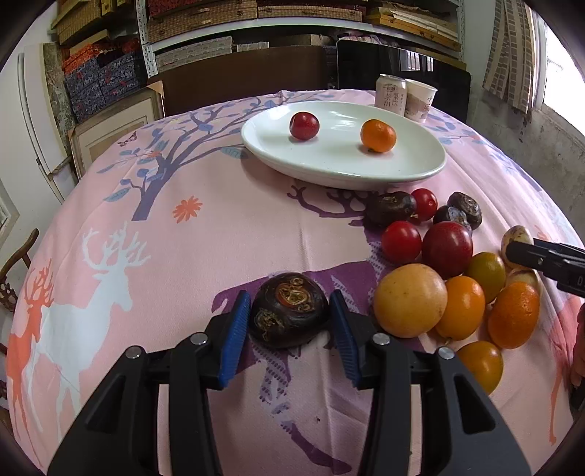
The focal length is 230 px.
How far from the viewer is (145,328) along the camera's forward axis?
0.125 metres

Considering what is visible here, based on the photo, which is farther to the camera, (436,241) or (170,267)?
(170,267)

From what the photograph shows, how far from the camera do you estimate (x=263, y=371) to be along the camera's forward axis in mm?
110

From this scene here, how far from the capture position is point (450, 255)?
0.119 metres

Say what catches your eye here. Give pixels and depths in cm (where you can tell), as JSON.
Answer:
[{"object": "dark brown water chestnut", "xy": [289, 313]}, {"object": "pink tablecloth", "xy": [182, 263], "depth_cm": 16.2}]

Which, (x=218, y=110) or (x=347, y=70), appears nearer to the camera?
(x=218, y=110)

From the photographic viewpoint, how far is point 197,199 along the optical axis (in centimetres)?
21.3

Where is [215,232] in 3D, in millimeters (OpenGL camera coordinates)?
(-62, 8, -182)

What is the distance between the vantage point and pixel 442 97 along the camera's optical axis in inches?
36.93

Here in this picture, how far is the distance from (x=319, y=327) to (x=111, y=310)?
0.521ft

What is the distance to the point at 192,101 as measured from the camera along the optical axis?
0.881m

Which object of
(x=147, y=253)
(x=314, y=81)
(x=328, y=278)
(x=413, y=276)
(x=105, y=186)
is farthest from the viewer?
(x=314, y=81)

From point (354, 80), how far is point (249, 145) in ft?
9.429

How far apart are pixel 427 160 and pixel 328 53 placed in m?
1.038

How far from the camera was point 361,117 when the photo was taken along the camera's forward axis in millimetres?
320

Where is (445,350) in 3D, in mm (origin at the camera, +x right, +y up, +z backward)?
(60, -42, -64)

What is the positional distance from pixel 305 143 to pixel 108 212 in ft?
0.884

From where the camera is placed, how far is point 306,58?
0.842 metres
